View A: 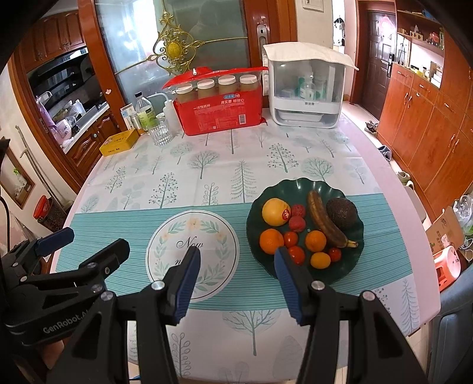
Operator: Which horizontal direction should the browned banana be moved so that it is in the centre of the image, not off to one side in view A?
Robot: Left
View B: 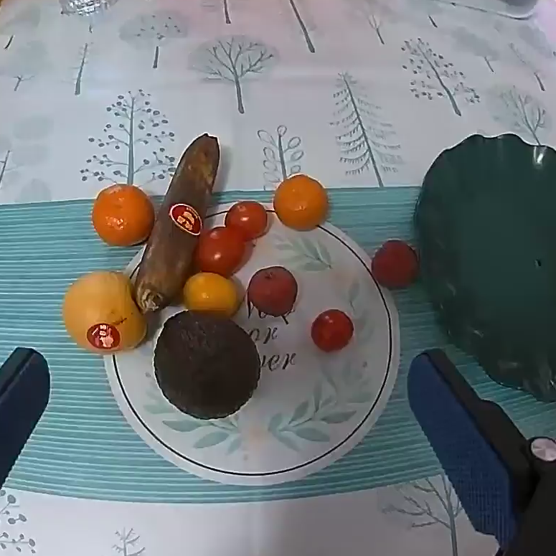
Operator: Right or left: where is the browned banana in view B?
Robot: Left
